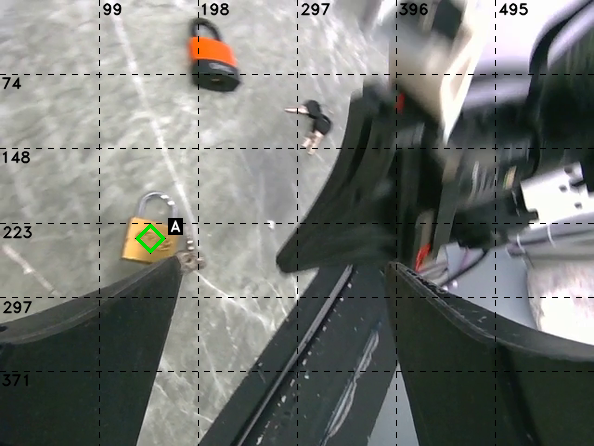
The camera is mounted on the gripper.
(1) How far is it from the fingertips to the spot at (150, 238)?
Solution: 0.156 m
